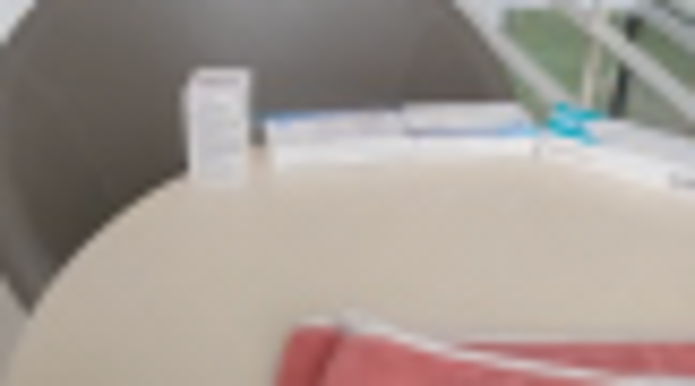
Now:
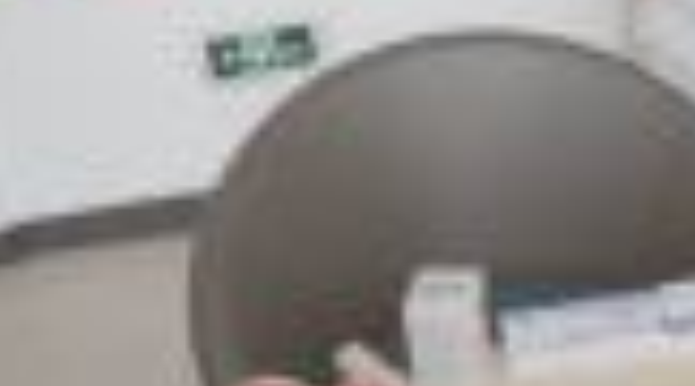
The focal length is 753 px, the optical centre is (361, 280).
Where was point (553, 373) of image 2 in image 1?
[307, 163]
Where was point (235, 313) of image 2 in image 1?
[12, 160]
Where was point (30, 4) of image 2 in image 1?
out of view
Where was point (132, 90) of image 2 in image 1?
out of view
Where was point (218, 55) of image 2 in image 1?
out of view
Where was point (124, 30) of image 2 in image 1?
out of view
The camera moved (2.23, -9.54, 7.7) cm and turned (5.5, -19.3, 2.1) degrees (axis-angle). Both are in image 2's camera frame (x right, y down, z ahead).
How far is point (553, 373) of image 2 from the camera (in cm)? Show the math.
In image 1: (307, 163)
Lens distortion: small
Corrected for the turn = (307, 163) rotated by (-5.5, 19.3, -2.1) degrees = (562, 232)
Parallax in y = 232 - 373 = -141 px
Pixels from centre = 232 - 280 = -48 px
Depth = (focal length · move down - pixels from centre · move ahead) / parallax = (753 · (-9.54) - (-48) · 7.7) / (-141) = (-7183.62 - (-369.6)) / (-141) = -6814.02 / (-141) = 48.3 cm
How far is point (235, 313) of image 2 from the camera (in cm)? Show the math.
In image 1: (12, 160)
Lens distortion: too large to triangulate
Depth ≈ 95.1 cm
